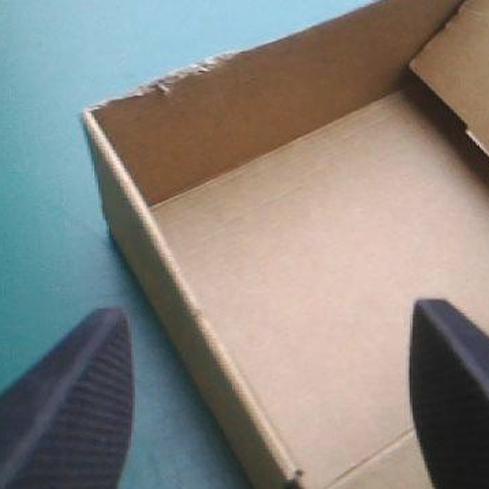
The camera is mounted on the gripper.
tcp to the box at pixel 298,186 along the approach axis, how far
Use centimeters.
26.8 cm.
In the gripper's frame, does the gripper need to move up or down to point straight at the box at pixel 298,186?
Down.
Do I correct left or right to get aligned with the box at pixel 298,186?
Right.
